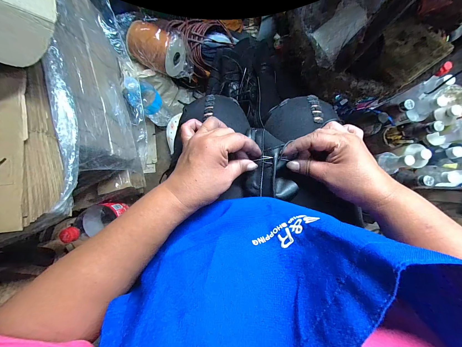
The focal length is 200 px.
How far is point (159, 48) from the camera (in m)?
0.544
